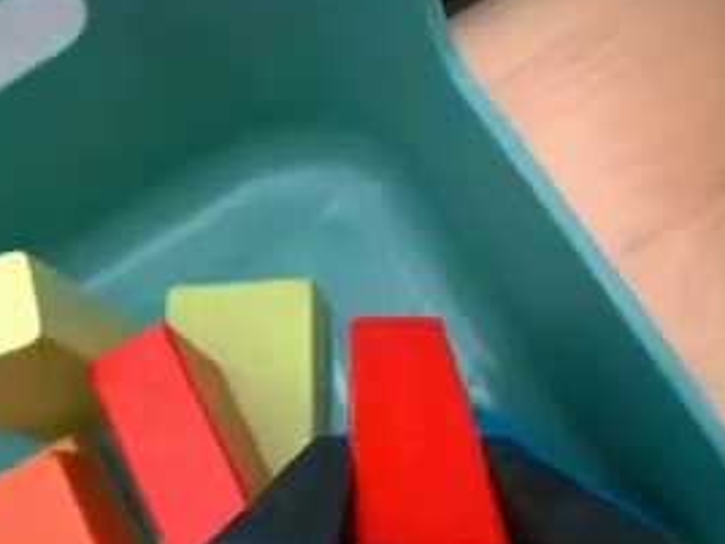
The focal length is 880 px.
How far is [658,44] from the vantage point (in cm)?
19.2

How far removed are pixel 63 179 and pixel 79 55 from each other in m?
0.029

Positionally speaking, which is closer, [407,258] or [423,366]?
[423,366]

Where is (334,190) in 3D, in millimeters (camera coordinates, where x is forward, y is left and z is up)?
(185, 6, 17)

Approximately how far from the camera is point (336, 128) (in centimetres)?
18.2

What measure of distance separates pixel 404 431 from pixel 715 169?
0.374 ft

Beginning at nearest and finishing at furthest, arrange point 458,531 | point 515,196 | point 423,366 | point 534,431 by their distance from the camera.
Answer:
point 458,531 → point 423,366 → point 515,196 → point 534,431

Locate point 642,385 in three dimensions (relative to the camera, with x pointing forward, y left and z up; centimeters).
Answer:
(13.1, -4.1, -1.7)

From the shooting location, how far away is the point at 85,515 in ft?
0.472

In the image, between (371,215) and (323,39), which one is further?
(371,215)

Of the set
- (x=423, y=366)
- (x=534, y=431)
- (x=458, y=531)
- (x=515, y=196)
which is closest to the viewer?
(x=458, y=531)

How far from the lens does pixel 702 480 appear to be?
0.128 meters

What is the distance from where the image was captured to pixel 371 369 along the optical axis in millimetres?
113

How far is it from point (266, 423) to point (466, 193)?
0.176ft

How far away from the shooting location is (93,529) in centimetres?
14.3

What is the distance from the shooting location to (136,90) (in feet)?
0.516

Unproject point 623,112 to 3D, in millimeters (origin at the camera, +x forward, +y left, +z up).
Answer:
(188, -54, 33)

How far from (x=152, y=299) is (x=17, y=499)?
0.172 feet

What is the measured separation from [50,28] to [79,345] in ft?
0.176

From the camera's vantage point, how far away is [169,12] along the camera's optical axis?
0.479 ft

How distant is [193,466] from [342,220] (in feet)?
0.234

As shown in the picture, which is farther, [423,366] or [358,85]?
[358,85]

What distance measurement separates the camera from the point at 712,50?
0.190 metres
